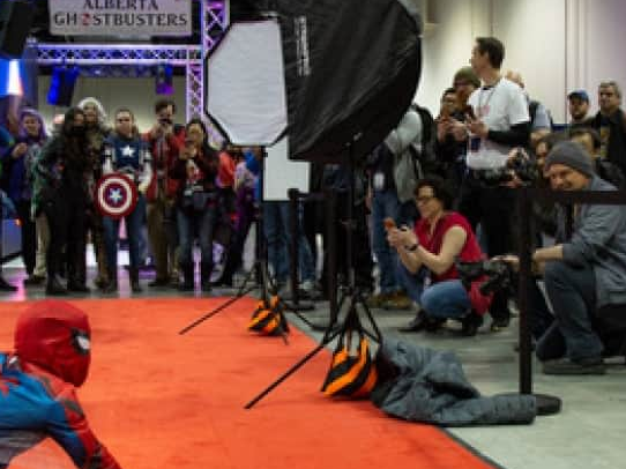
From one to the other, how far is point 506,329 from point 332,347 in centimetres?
127

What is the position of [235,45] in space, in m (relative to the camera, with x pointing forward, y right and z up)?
(6.72, -0.48, 1.14)

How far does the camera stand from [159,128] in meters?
10.1

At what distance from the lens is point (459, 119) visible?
7288mm

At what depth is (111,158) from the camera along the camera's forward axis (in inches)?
411

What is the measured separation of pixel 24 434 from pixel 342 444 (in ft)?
5.04

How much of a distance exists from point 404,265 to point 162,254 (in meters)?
4.23

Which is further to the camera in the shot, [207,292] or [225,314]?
[207,292]

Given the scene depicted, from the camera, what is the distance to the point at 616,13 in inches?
440

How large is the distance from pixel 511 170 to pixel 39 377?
4499mm

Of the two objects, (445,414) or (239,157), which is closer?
(445,414)

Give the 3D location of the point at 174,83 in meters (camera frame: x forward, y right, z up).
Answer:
(29.83, -3.74, 4.07)

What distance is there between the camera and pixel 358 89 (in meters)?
4.56

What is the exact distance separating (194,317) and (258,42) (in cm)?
205

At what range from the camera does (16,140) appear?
1109cm

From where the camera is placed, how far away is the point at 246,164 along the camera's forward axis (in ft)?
32.6

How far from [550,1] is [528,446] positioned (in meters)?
10.1

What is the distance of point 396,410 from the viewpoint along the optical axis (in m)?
4.20

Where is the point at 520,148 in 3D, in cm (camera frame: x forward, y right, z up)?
(666, 125, 51)

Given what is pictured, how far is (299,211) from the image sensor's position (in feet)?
30.0

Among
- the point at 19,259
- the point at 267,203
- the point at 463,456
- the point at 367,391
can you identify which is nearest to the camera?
the point at 463,456

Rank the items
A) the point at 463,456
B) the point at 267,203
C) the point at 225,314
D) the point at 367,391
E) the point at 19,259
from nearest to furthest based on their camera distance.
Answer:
1. the point at 463,456
2. the point at 367,391
3. the point at 225,314
4. the point at 267,203
5. the point at 19,259

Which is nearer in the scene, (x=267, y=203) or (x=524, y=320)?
(x=524, y=320)
